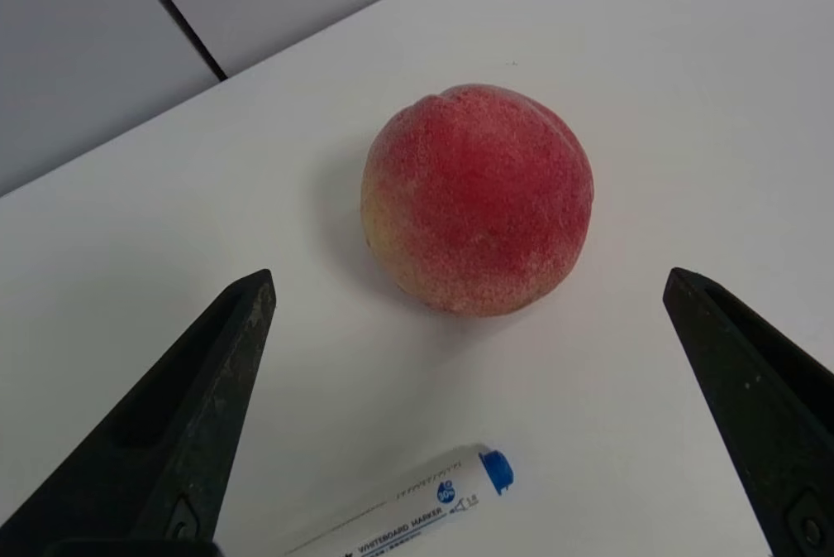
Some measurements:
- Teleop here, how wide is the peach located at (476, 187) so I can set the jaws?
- 7.3 centimeters, roughly.
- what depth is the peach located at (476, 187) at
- Estimated at 14.9 centimeters.
